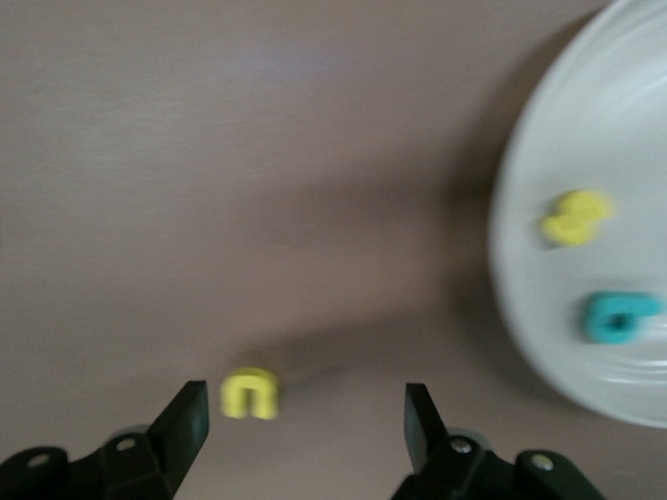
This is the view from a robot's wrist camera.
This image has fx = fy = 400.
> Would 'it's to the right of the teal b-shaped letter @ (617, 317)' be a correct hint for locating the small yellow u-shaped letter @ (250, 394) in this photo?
no
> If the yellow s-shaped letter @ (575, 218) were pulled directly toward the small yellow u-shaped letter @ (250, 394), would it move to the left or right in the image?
left
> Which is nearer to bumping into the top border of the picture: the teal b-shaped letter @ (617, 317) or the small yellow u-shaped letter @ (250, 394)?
the teal b-shaped letter
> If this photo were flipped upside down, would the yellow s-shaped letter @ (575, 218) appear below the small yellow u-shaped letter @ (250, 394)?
yes
